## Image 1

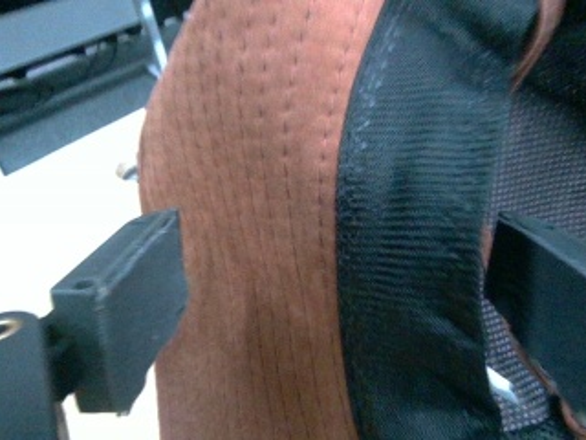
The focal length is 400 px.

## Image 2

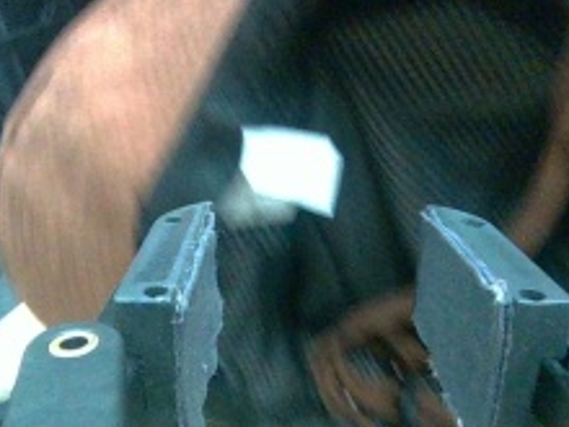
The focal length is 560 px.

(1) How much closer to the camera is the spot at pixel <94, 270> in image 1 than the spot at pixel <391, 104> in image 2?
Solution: 98 millimetres.
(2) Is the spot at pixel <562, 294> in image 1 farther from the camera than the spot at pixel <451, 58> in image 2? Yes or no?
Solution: No.
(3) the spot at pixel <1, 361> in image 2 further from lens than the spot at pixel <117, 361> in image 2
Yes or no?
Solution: Yes.
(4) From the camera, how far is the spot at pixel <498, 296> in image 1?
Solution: 94 millimetres.
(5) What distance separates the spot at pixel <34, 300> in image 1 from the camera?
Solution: 290 millimetres.
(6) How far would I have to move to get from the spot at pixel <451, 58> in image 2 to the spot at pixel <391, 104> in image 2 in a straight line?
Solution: 21 millimetres.
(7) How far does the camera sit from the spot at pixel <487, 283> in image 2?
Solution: 79 millimetres.
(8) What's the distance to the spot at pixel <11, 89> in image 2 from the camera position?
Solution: 2287 millimetres.
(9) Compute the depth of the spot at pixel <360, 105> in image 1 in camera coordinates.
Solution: 104 millimetres.
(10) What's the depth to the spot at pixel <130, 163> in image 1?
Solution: 385 millimetres.
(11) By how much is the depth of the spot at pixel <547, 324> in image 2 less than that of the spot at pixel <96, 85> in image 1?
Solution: 1668 millimetres.
